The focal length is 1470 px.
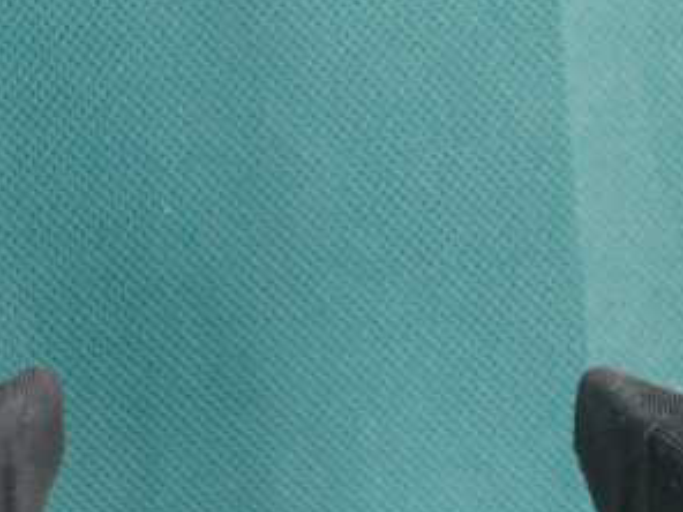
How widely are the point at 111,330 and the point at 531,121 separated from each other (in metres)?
0.068

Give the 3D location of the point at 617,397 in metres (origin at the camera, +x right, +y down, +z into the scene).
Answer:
(0.028, 0.014, 0.148)

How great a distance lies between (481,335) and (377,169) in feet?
0.093

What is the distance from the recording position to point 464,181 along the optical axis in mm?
214

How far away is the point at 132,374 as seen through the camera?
0.689ft

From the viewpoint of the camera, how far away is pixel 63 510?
20.9 centimetres

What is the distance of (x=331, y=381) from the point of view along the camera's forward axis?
0.694 feet

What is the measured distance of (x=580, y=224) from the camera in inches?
8.43

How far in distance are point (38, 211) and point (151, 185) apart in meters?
0.017

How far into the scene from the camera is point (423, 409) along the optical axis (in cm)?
21.2

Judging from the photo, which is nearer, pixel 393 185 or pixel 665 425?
pixel 665 425

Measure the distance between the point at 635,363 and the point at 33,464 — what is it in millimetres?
96

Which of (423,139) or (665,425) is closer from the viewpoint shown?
(665,425)

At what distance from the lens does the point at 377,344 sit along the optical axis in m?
0.212

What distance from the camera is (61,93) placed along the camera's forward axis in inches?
8.30

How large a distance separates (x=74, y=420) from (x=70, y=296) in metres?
0.018

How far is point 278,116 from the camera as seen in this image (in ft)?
0.697

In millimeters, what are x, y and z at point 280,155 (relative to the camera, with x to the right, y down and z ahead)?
(-9, -14, 212)

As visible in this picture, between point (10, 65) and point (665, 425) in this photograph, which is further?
point (10, 65)

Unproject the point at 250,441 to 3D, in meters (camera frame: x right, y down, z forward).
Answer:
(-0.013, 0.027, 0.211)

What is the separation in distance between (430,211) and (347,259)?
14 mm
